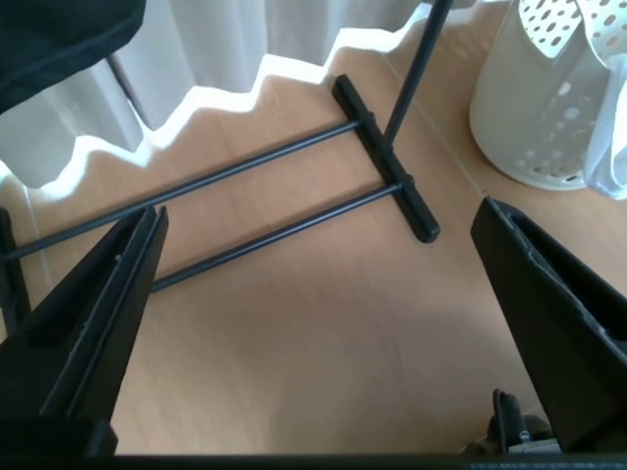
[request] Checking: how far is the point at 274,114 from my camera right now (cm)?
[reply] 93.5 centimeters.
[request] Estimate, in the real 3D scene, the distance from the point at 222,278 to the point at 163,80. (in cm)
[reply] 39.1 centimeters.
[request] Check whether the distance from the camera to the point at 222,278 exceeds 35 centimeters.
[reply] Yes.
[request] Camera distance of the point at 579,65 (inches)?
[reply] 23.5 inches.
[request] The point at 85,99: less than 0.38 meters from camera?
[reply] No.
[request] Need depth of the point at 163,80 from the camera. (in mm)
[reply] 796 millimeters.
